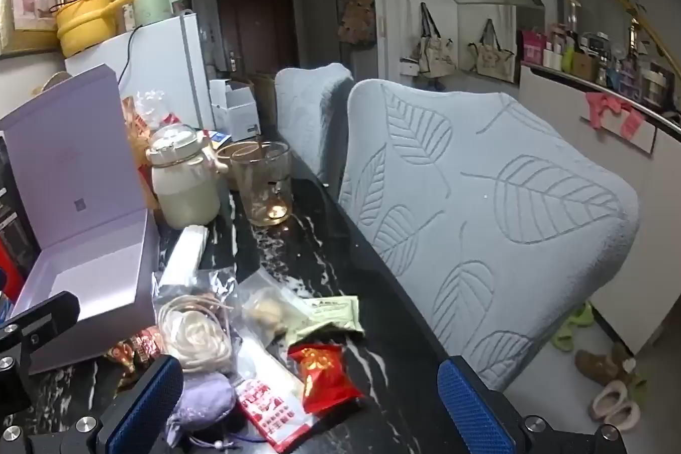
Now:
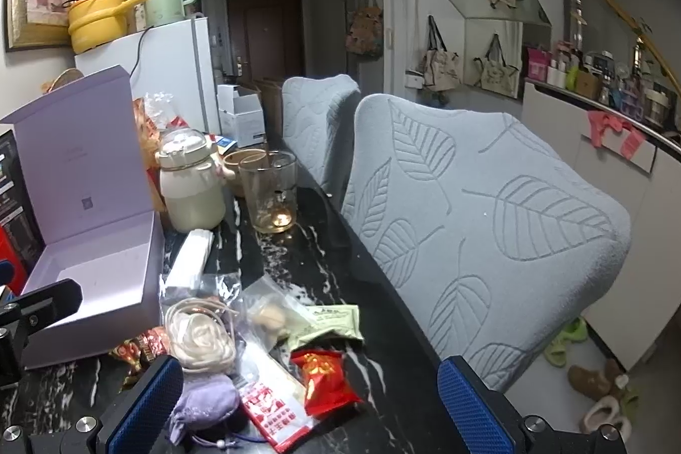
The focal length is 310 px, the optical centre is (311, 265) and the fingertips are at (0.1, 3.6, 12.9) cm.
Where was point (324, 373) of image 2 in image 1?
[322, 368]
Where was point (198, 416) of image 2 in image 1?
[194, 416]
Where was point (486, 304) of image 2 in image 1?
[491, 290]
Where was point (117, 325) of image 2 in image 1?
[112, 326]
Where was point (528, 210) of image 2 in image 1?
[531, 191]
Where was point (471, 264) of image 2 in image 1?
[473, 249]
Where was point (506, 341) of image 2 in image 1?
[512, 328]
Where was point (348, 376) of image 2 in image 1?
[348, 371]
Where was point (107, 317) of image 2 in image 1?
[101, 319]
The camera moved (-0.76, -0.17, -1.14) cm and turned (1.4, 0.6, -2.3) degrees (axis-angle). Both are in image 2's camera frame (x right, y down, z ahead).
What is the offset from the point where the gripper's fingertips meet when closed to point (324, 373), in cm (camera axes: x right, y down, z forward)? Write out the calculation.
Same point in image 1: (322, 368)
Lens distortion: small
With the camera's turn undone = (322, 368) rotated by (-1.4, -0.6, 2.3) degrees = (315, 377)
Parallax in x = 315 - 324 = -9 px, too small to triangulate
Depth by eye ≈ 24.2 cm
Right of the camera ≈ 1.1 cm
Down from the camera ≈ 8.8 cm
Offset = (right, down, depth) - fingertips = (1.1, 8.8, 24.2) - (0.1, 3.6, 12.9) = (1.0, 5.2, 11.3) cm
Between the fingers? no
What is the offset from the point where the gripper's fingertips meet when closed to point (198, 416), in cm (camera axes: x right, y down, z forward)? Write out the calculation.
Same point in image 1: (194, 416)
Lens distortion: too large to triangulate
Depth by eye ≈ 21.2 cm
Right of the camera ≈ -8.8 cm
Down from the camera ≈ 11.8 cm
Offset = (right, down, depth) - fingertips = (-8.8, 11.8, 21.2) - (0.1, 3.6, 12.9) = (-8.9, 8.2, 8.3) cm
Between the fingers? no
